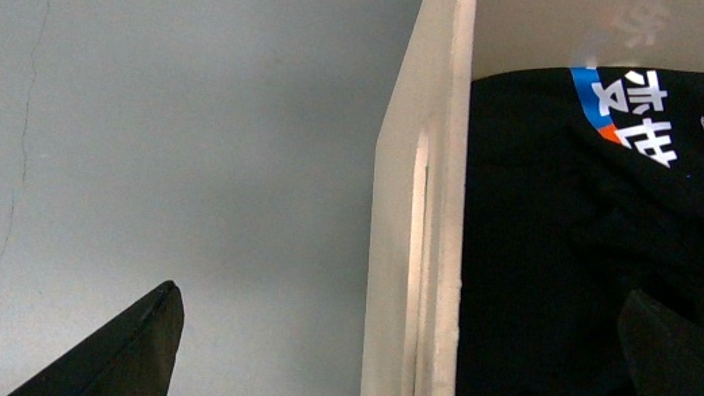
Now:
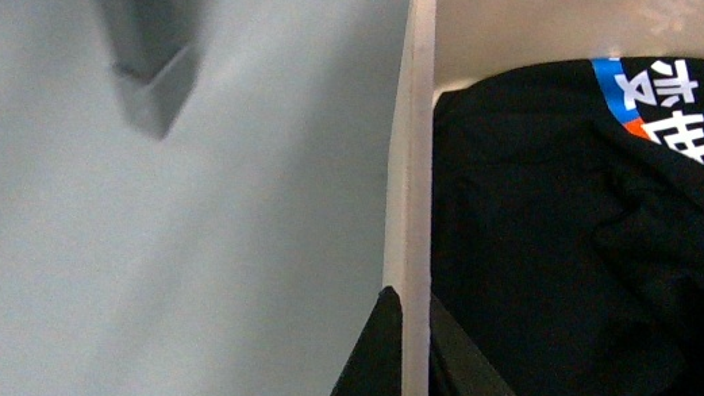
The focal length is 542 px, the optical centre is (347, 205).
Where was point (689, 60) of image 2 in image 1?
[660, 71]
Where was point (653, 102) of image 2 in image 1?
[625, 109]
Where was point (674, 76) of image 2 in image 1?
[646, 85]
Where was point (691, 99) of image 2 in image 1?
[660, 107]
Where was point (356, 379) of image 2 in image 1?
on the gripper
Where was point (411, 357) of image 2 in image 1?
on the gripper
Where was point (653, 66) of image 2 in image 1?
[627, 76]
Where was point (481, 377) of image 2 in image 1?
on the gripper
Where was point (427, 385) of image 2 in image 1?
on the gripper
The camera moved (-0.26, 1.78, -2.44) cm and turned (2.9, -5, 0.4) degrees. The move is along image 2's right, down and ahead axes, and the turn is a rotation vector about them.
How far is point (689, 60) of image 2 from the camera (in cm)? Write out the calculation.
In image 1: (660, 71)
Lens distortion: small
Without the rotation = (660, 71) rotated by (-2.9, 5, -0.4) degrees = (721, 91)
Shift in x = 721 - 689 = 32 px
Pixels from centre = 721 - 347 = 374 px
Depth = (focal length * move right - pixels from centre * move ahead) / shift = (542 * (-0.26) - 374 * (-2.44)) / 32 = (-140.92 - (-912.56)) / 32 = 771.64 / 32 = 24.1 cm
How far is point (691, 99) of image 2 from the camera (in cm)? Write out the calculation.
In image 1: (660, 107)
Lens distortion: small
Without the rotation = (660, 107) rotated by (-2.9, 5, -0.4) degrees = (723, 128)
Shift in x = 723 - 691 = 32 px
Pixels from centre = 723 - 347 = 376 px
Depth = (focal length * move right - pixels from centre * move ahead) / shift = (542 * (-0.26) - 376 * (-2.44)) / 32 = (-140.92 - (-917.44)) / 32 = 776.52 / 32 = 24.3 cm
